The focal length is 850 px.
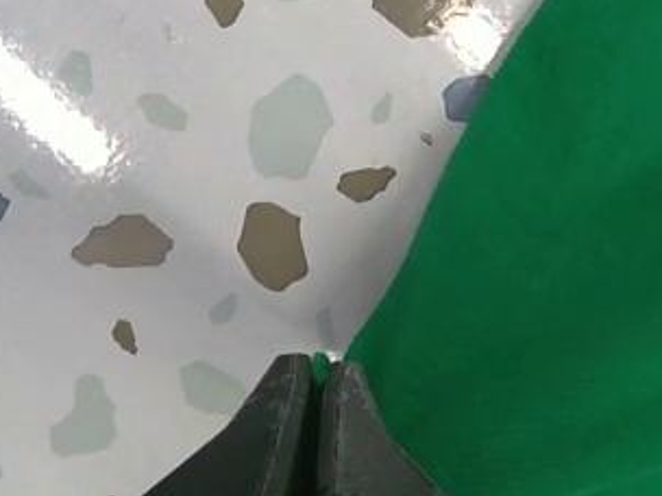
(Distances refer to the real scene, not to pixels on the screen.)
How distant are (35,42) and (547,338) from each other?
0.440 feet

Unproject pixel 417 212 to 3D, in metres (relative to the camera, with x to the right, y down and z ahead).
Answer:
(0.020, -0.008, 0.199)

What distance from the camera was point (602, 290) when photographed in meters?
0.20

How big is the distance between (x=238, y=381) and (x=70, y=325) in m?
0.04

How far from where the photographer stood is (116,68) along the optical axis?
0.19 meters

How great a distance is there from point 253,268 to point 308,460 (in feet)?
0.31

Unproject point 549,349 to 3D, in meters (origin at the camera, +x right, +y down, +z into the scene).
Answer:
(0.052, 0.024, 0.200)

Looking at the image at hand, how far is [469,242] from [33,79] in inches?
4.11

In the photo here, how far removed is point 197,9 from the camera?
7.36 inches

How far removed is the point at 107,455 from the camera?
20.8 cm

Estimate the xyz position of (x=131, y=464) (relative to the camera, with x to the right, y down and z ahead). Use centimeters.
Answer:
(-4.8, 5.3, 20.8)

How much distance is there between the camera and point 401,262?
20.1 cm

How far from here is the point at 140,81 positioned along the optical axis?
0.622ft

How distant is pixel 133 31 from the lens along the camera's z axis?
0.19 meters

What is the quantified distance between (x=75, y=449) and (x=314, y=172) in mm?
88

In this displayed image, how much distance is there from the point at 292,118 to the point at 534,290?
0.07 metres

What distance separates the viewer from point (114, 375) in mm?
204

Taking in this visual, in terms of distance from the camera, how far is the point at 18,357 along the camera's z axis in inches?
7.93
